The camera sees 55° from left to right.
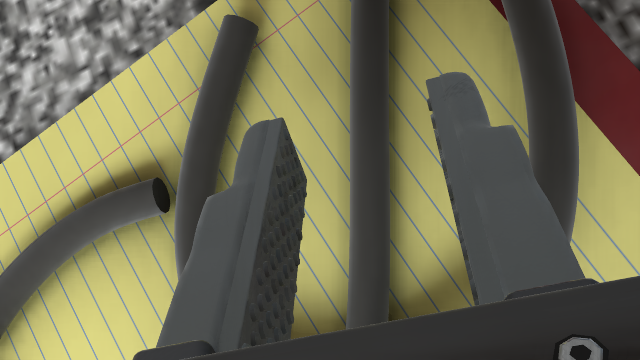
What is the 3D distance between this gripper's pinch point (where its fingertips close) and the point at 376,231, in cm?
5.7

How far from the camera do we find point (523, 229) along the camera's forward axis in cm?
9.0

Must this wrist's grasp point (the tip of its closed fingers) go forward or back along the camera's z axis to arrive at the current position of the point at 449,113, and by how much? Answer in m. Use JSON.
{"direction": "back", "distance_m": 0.026}

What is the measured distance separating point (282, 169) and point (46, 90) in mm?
177

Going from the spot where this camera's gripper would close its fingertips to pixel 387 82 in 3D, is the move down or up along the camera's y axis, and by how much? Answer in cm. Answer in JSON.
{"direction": "up", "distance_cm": 2.2}

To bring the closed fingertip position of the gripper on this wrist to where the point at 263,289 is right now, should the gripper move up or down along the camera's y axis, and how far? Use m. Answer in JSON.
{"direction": "down", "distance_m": 0.031}

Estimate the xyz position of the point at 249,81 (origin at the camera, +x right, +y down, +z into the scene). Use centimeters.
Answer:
(-2.7, -3.8, 23.7)

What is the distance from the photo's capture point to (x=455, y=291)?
0.204m

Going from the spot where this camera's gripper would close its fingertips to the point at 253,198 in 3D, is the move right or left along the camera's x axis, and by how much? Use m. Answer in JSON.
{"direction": "left", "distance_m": 0.024}

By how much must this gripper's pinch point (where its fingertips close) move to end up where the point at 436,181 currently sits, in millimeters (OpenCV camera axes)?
(30, 12, 60)

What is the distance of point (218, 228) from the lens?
0.116 m

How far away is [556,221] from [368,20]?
5.51 inches

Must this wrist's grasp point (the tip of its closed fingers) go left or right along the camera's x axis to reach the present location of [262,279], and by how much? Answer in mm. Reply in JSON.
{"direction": "left", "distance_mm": 21}

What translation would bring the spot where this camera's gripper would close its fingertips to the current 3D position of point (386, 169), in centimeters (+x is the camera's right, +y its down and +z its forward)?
(1.2, 0.8, 5.5)

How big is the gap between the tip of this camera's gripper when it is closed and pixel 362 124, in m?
0.057

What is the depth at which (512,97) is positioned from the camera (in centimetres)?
21.1

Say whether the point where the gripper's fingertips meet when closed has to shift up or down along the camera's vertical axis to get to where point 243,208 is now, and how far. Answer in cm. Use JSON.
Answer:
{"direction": "down", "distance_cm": 1.7}

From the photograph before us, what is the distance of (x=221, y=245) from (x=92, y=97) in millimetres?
168

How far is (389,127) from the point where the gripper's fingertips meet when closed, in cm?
7.0

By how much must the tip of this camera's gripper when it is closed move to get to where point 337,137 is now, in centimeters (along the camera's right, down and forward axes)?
(-0.4, -0.4, 7.2)
